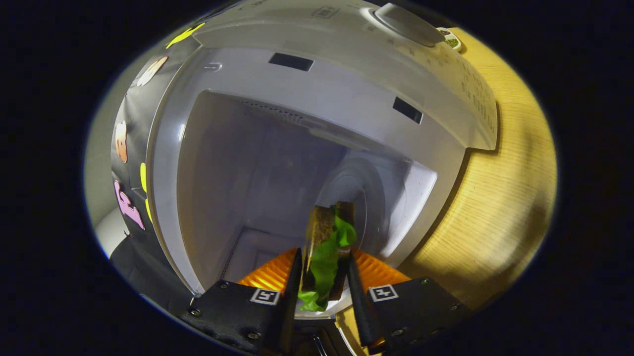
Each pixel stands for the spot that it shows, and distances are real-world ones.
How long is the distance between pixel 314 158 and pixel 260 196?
154 millimetres

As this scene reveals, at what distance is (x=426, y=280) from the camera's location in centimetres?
6.2

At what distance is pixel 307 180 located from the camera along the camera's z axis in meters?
0.354

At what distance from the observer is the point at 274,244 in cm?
34.2

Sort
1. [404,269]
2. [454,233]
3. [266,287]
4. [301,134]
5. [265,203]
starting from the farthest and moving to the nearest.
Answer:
[265,203]
[301,134]
[404,269]
[454,233]
[266,287]

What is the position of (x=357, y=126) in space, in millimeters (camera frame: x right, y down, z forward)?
(20, -36, 83)

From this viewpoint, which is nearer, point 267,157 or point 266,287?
point 266,287

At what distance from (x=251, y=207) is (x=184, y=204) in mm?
276

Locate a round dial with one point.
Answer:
(406, 22)

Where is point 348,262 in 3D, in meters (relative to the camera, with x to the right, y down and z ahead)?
(0.022, 0.070, 0.113)

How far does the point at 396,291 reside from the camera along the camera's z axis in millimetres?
59

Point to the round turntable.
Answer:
(361, 198)

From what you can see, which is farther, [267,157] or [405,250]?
[267,157]

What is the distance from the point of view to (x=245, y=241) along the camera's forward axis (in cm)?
31.0

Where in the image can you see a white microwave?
(346, 94)

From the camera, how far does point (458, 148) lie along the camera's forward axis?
0.092 metres

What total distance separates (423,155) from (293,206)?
32.1cm

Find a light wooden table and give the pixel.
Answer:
(500, 207)

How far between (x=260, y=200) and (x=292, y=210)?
0.080 meters

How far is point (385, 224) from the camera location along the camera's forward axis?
0.456 ft

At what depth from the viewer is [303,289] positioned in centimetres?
10.3
